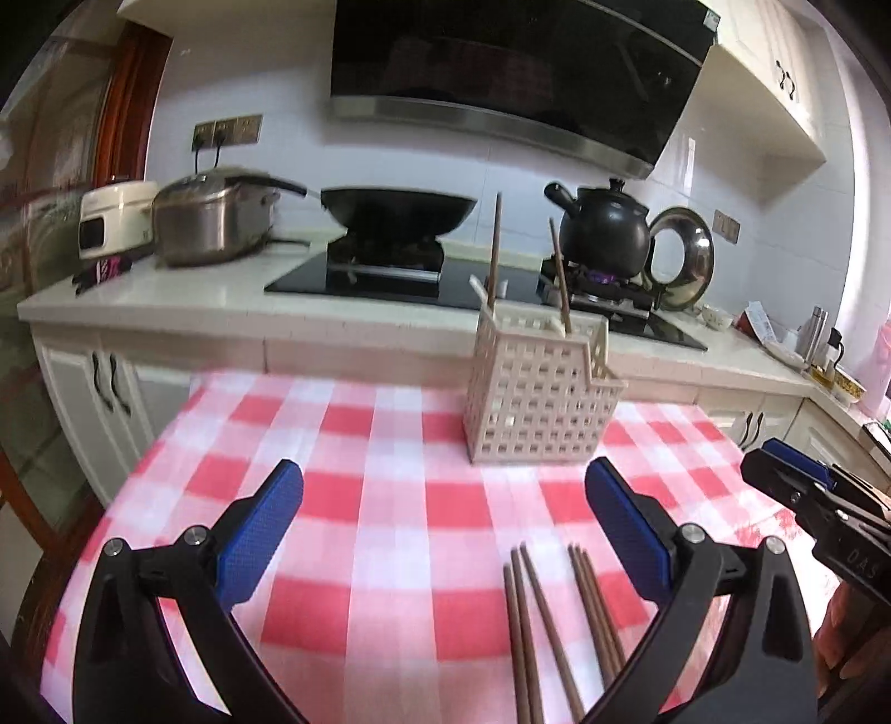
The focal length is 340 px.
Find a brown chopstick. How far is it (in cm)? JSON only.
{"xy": [539, 597], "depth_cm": 20.5}
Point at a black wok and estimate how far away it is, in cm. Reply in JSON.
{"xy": [382, 214], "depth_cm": 53.5}
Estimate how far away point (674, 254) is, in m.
0.79
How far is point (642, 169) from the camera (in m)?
0.76
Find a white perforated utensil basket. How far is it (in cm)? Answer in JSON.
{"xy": [543, 393], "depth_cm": 30.3}
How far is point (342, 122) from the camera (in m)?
0.75
